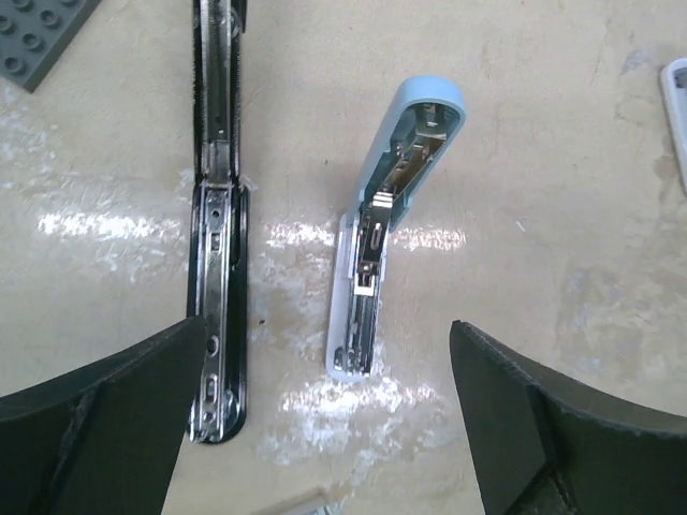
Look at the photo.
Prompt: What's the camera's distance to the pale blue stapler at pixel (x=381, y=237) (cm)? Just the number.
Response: 23.0

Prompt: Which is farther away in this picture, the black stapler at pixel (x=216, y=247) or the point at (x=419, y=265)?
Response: point at (x=419, y=265)

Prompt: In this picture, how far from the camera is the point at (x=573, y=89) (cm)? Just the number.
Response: 29.9

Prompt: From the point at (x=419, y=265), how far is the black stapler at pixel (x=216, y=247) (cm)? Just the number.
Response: 12.7

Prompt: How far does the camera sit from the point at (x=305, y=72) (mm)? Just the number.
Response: 263

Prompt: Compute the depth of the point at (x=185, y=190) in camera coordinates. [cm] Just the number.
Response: 24.7

